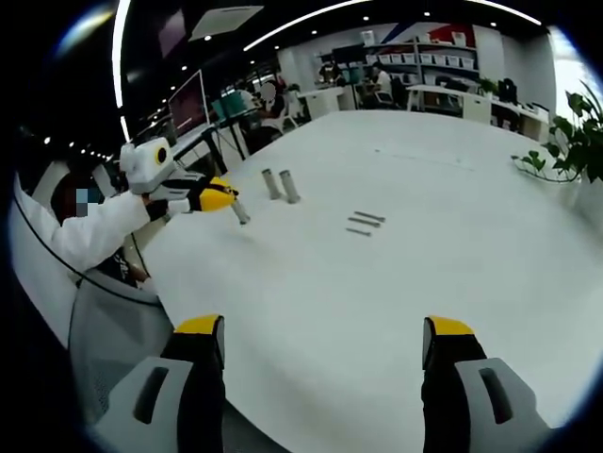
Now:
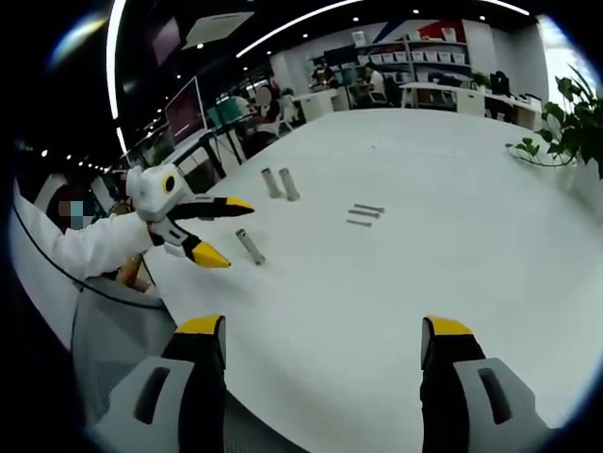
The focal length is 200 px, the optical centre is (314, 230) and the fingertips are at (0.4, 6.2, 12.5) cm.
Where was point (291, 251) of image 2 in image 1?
[290, 255]
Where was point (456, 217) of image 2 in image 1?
[458, 229]
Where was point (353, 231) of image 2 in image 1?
[353, 239]
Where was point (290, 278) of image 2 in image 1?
[288, 283]
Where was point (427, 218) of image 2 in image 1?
[428, 229]
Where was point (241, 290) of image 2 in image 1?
[239, 289]
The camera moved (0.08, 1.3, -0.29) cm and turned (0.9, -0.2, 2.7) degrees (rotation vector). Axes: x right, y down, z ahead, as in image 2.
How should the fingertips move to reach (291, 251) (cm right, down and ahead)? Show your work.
Match in image 1: (290, 255)
Lens distortion: small
Corrected for the turn = (290, 255) rotated by (-0.9, 0.2, -2.7) degrees = (292, 259)
Disparity in y = 259 - 251 = 8 px, too small to triangulate
Depth by eye ≈ 29.3 cm
Right of the camera = (x - centre x) × depth / focal length = (291 - 314) × 29.3 / 200 = -3.4 cm
Down from the camera = (y - centre y) × depth / focal length = (251 - 230) × 29.3 / 200 = 3.1 cm
From the fingertips = (right, down, depth) - fingertips = (-3.4, 3.1, 29.3) - (0.4, 6.2, 12.5) = (-3.8, -3.1, 16.8) cm
Between the fingers? no
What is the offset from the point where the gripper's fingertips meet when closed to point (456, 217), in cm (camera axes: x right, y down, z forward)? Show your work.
Match in image 1: (458, 229)
Lens distortion: too large to triangulate
Depth by eye ≈ 24.7 cm
Right of the camera ≈ 21.4 cm
Down from the camera ≈ -2.0 cm
From the fingertips = (right, down, depth) - fingertips = (21.4, -2.0, 24.7) - (0.4, 6.2, 12.5) = (21.0, -8.2, 12.2) cm
Between the fingers? no
